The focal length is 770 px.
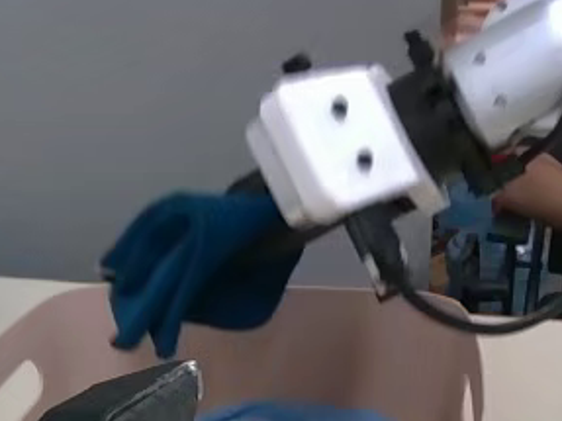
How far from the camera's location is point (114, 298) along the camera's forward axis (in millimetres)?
344

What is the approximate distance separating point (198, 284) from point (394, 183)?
0.328 ft

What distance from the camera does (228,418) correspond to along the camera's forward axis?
439 millimetres

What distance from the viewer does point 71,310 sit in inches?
17.30

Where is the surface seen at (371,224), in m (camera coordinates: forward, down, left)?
(0.270, 0.005, -0.032)

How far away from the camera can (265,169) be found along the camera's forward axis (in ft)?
0.90

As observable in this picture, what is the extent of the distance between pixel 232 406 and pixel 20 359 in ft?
0.39

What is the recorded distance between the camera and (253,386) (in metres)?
0.46

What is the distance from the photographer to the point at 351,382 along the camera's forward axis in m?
0.44

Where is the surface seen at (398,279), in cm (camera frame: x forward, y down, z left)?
(27.6, 2.5, -4.2)

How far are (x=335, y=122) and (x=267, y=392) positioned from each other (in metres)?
0.24

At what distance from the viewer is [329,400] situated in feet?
1.47

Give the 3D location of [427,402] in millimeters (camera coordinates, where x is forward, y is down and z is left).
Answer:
(431, 110, -84)

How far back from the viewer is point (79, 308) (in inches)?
17.38

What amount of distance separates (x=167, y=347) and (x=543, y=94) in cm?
18.5

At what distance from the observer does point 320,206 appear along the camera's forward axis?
0.856ft
